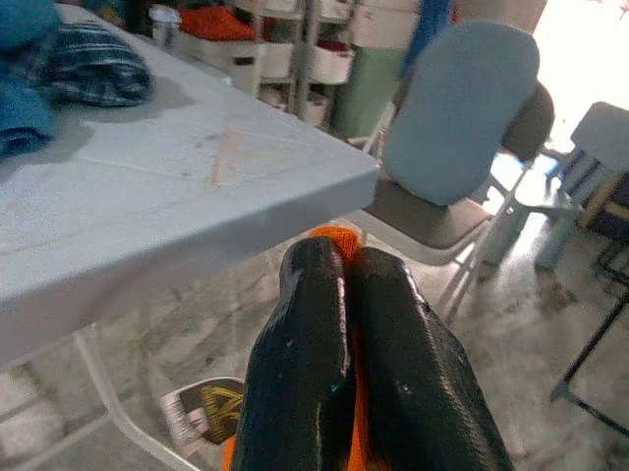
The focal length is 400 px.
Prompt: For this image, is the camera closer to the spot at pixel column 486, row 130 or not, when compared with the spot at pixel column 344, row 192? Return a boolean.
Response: false

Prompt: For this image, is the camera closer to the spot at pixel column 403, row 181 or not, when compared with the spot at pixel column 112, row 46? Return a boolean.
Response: false

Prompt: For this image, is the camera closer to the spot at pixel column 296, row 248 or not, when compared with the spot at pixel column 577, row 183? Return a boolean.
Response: true

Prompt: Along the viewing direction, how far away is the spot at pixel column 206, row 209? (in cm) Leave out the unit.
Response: 28.4

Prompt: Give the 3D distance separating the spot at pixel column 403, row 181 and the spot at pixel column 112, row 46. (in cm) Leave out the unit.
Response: 80.0

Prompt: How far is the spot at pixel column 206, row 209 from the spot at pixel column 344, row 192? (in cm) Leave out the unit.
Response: 13.5

